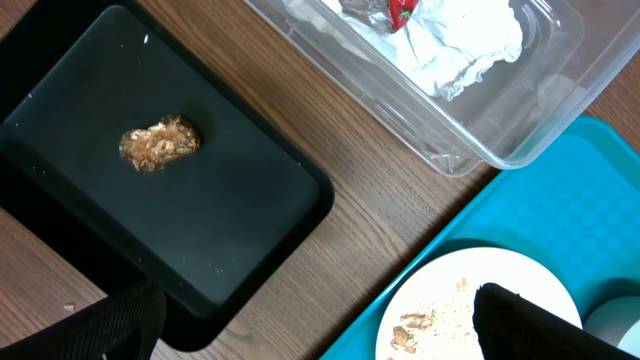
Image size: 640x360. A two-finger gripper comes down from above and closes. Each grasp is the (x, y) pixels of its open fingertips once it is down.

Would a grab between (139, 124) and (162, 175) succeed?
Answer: Yes

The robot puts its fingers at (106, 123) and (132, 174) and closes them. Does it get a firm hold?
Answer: No

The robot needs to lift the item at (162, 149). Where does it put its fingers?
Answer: [[153, 115], [177, 175]]

